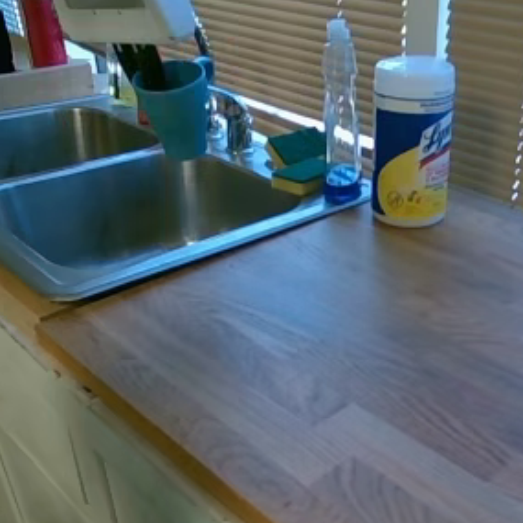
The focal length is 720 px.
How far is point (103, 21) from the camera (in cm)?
81.1
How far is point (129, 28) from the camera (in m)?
0.79
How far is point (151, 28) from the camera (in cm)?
77.2
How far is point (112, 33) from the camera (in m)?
0.81
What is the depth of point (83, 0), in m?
0.81
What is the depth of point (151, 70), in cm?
84.1
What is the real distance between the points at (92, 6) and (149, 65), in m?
0.08
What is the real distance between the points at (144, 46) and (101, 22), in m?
0.05
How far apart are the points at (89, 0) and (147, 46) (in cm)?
7.8
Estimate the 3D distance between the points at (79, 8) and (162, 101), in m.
0.13
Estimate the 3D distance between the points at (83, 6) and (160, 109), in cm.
13.5
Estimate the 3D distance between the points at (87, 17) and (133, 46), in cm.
6.4
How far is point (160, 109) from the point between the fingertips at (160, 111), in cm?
1.3
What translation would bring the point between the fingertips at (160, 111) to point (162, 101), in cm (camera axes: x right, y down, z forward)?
0.6, -0.7, -1.4
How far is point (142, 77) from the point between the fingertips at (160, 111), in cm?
4.9
